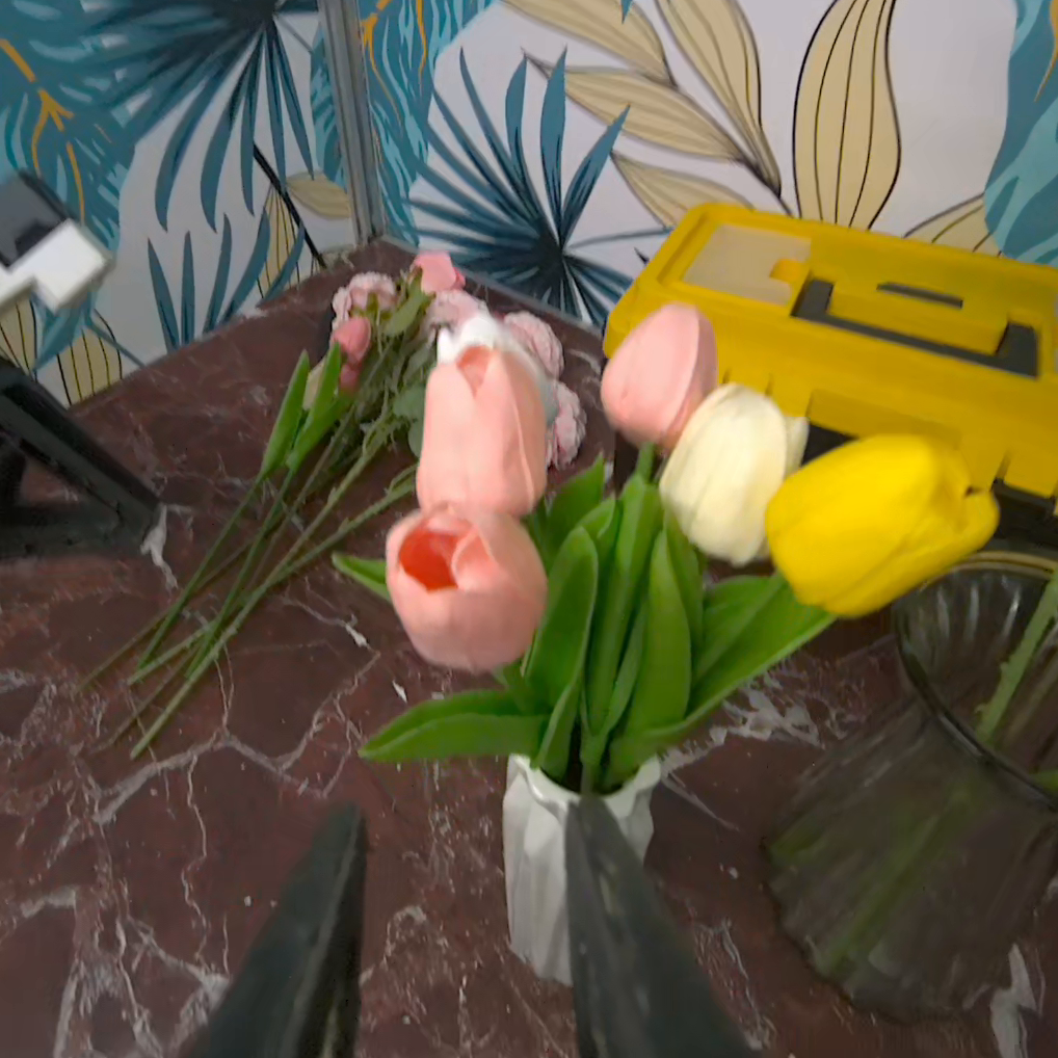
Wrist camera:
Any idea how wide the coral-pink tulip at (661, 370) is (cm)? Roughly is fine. 3 centimeters
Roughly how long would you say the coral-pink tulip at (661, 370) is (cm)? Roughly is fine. 4 centimeters
